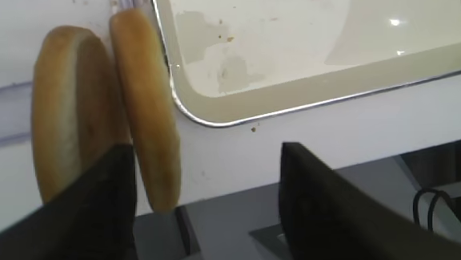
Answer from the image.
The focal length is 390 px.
* **distance from fingertips to the tray located at (286, 80):** 139 millimetres
